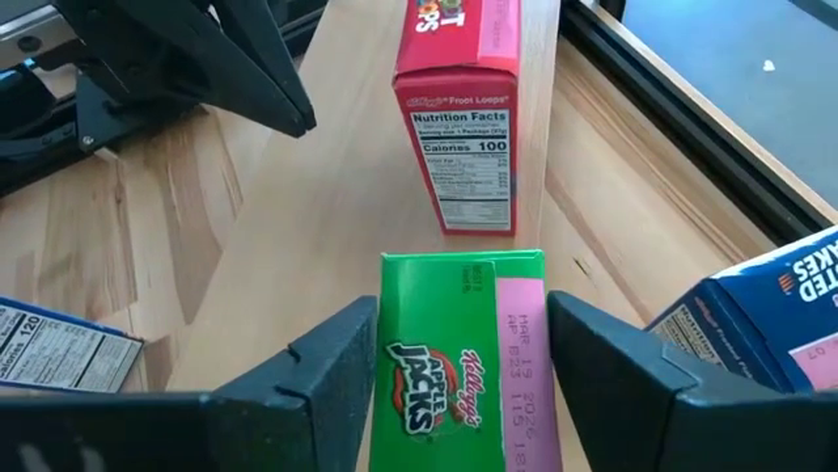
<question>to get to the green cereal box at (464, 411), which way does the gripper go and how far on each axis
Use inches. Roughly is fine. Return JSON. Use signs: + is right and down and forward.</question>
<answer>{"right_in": 0, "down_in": 0, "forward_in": -1}</answer>
